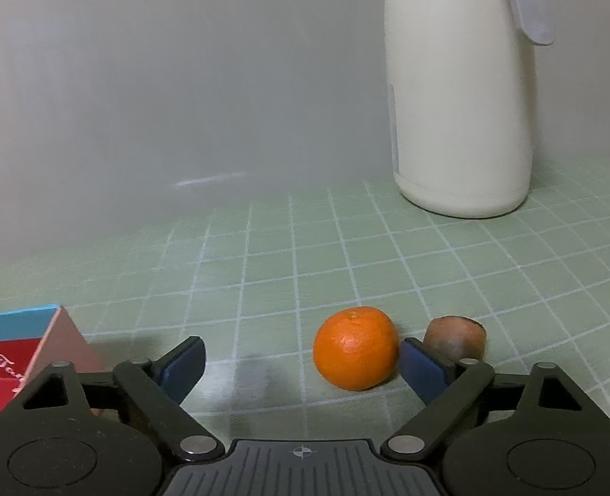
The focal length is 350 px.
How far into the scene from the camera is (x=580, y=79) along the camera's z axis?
0.975 ft

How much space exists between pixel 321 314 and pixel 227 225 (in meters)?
0.145

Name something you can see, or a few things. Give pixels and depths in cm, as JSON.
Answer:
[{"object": "orange", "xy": [355, 348], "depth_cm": 13.8}, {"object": "green grid mat", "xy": [303, 261], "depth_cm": 24.5}, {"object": "tall cream jug", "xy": [459, 85], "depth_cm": 20.1}, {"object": "brown fruit", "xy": [454, 339], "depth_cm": 13.5}]

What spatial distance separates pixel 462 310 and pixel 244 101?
272 mm

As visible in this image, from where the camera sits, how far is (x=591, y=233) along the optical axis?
21.2cm

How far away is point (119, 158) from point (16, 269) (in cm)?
18.7

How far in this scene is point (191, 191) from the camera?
37.0cm

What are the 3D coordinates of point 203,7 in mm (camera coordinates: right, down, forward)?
(-96, -231, 272)

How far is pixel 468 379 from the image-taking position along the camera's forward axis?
0.083m

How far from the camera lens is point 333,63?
1.006ft

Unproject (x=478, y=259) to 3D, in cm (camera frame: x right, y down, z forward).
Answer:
(11.5, 0.7, 21.5)

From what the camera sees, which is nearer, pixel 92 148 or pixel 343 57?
pixel 343 57

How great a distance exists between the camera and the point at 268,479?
0.050 meters

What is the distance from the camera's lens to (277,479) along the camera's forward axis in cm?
5.0

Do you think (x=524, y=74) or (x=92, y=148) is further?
(x=92, y=148)

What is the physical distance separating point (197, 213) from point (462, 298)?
0.257 metres

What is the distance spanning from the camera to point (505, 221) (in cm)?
24.6
